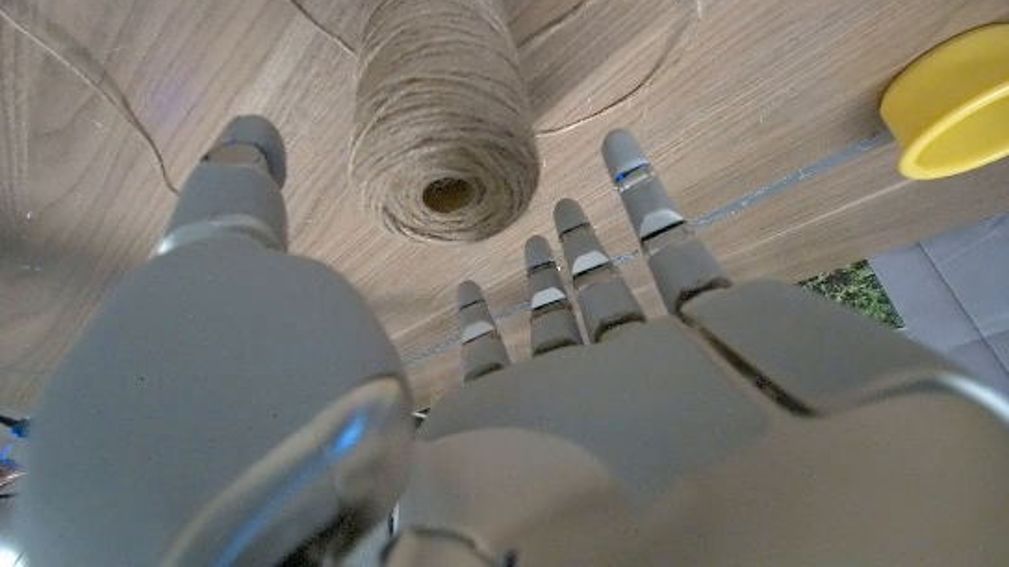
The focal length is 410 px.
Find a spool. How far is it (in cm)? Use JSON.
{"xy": [442, 143], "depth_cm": 12.9}
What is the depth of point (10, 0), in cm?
18.0
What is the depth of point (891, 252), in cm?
49.5
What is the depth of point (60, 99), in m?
0.220
